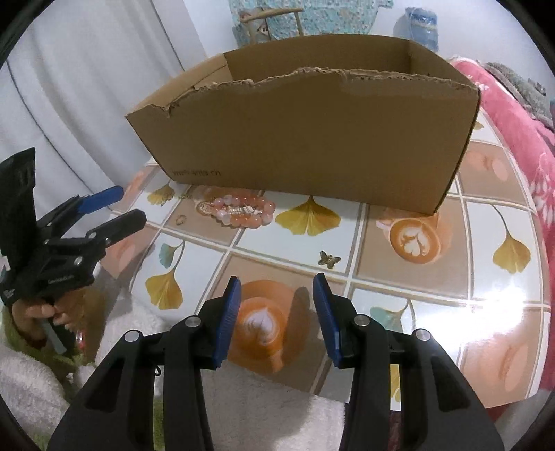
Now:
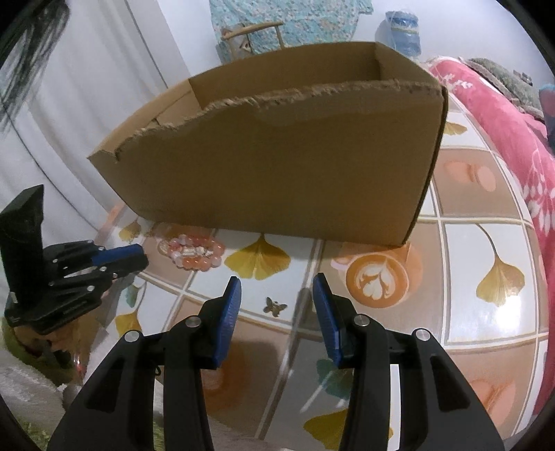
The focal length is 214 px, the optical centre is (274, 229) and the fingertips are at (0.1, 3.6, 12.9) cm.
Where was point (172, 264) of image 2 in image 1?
[215, 223]
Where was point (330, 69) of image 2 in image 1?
[365, 58]
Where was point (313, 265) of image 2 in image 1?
[360, 224]
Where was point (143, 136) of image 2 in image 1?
[211, 89]
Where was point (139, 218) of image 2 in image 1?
[172, 182]
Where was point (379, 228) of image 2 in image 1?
[415, 198]
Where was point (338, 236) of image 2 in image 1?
[381, 202]
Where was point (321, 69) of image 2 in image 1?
[356, 57]
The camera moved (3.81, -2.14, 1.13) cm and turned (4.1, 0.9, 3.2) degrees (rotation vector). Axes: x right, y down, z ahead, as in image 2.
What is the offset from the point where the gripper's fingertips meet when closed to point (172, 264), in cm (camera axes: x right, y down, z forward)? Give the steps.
Match in image 1: (215, 223)
Lens distortion: too large to triangulate
Depth ≈ 18.3 cm
Right of the camera ≈ -9.7 cm
Down from the camera ≈ 3.3 cm
Offset = (right, down, depth) - fingertips = (-9.7, 3.3, 18.3) - (0.1, 3.6, 12.9) = (-9.8, -0.3, 5.4) cm
Between the fingers? no
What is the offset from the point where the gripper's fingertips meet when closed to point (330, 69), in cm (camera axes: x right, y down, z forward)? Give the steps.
Match in image 1: (365, 58)
Lens distortion: too large to triangulate
Depth ≈ 21.2 cm
Right of the camera ≈ 7.2 cm
Down from the camera ≈ -20.7 cm
Offset = (right, down, depth) - fingertips = (7.2, -20.7, 21.2) - (0.1, 3.6, 12.9) = (7.1, -24.3, 8.3) cm
Between the fingers? no
